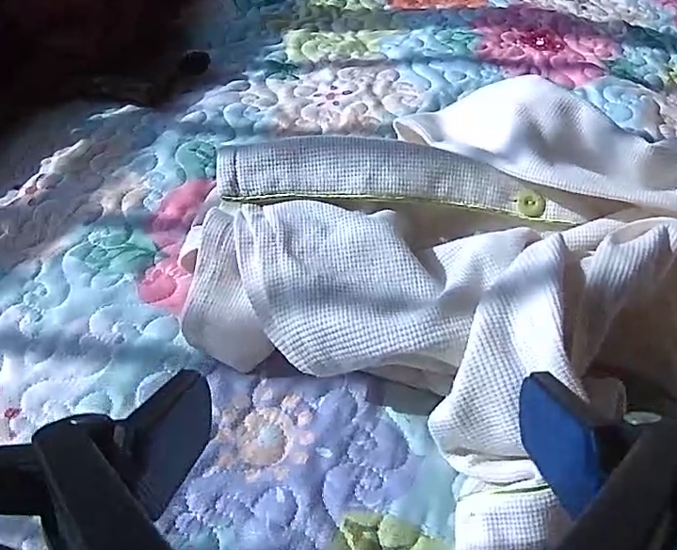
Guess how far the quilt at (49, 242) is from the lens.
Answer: About 47.2 cm
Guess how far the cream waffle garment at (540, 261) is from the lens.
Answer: About 33.0 cm
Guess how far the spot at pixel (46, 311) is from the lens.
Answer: About 42.6 cm
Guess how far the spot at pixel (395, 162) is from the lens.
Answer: About 41.6 cm
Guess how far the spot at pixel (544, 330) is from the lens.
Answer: About 29.9 cm
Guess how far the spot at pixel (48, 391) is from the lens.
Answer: About 38.3 cm
